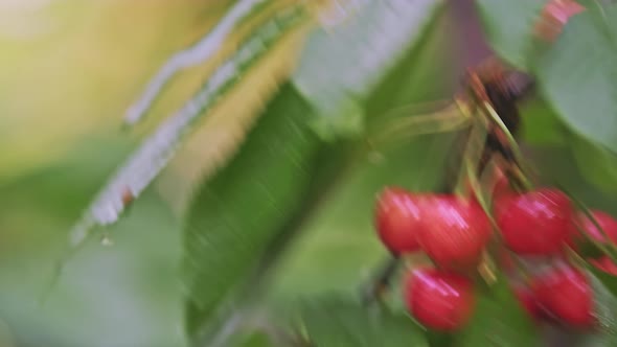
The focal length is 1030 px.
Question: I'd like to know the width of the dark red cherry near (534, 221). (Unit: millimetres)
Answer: Roughly 20 millimetres.

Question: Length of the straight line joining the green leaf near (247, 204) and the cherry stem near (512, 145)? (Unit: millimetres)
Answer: Roughly 72 millimetres.

